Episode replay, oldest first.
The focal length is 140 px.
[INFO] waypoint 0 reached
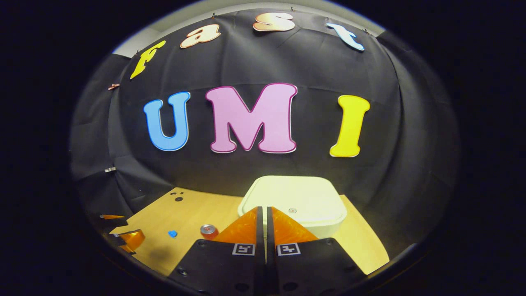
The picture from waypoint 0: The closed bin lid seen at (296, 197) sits 24.8 centimeters from the camera.
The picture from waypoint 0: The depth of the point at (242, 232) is 9.1 centimeters.
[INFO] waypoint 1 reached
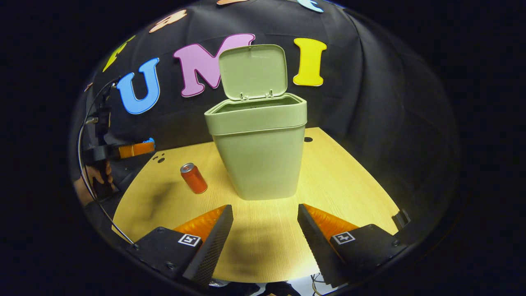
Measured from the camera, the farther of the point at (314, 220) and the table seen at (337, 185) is the table seen at (337, 185).
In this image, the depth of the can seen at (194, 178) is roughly 37.4 centimeters.
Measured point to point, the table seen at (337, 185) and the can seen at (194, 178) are 46.6 centimeters apart.
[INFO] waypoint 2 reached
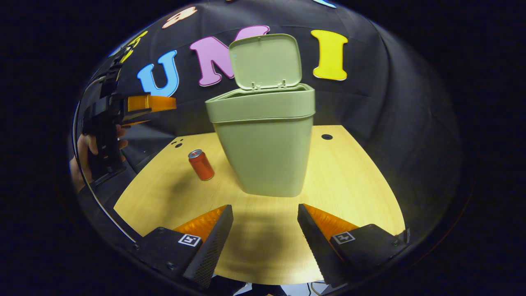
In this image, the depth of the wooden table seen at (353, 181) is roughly 33.5 centimeters.
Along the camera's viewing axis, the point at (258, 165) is 27.7 centimeters out.
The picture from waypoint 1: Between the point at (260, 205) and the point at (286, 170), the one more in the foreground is the point at (286, 170).
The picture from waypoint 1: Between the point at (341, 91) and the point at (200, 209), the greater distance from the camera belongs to the point at (341, 91).
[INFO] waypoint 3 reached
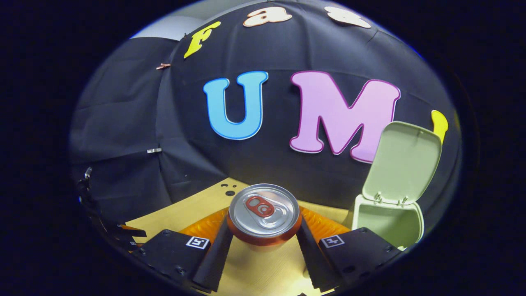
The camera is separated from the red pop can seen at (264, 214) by 8.4 centimeters.
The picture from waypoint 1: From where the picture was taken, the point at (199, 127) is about 64.6 centimeters away.
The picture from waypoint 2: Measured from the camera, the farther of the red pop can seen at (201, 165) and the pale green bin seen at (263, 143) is the red pop can.
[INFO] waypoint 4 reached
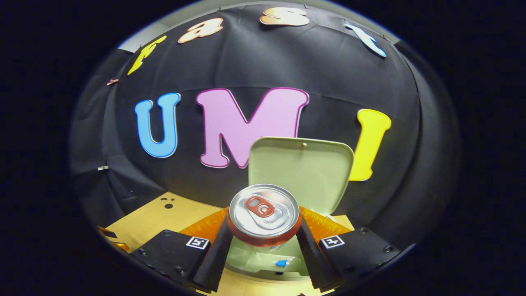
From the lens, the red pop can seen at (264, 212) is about 8.6 centimeters away.
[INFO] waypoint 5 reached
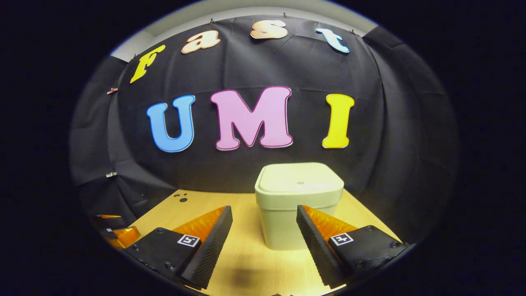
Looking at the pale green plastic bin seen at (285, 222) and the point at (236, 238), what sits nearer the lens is the pale green plastic bin seen at (285, 222).
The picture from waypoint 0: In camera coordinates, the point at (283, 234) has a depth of 8.8 centimeters.
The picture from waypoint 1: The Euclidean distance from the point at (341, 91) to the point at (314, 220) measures 72.9 centimeters.
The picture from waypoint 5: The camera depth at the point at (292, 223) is 25.7 centimeters.
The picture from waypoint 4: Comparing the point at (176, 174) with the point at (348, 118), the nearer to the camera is the point at (348, 118).
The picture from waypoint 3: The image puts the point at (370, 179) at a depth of 20.0 centimeters.
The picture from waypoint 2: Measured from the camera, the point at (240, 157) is 27.2 centimeters away.
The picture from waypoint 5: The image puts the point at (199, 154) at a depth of 62.7 centimeters.
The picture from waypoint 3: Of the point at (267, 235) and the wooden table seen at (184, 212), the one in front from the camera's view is the point at (267, 235).
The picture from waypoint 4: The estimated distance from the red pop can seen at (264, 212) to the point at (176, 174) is 61.9 centimeters.
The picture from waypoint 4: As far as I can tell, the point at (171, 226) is 42.4 centimeters from the camera.
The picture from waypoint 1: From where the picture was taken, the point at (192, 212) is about 34.3 centimeters away.
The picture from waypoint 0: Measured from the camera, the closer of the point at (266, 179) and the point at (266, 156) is the point at (266, 179).
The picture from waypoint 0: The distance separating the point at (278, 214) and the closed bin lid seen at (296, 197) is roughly 13.4 centimeters.
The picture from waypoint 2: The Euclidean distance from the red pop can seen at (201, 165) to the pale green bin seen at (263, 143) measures 27.1 centimeters.
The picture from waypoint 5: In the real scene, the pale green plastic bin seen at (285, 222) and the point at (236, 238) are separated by 28.3 centimeters, point to point.
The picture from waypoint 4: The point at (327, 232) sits 7.5 centimeters from the camera.
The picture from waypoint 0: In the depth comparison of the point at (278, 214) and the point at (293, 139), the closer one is the point at (278, 214).
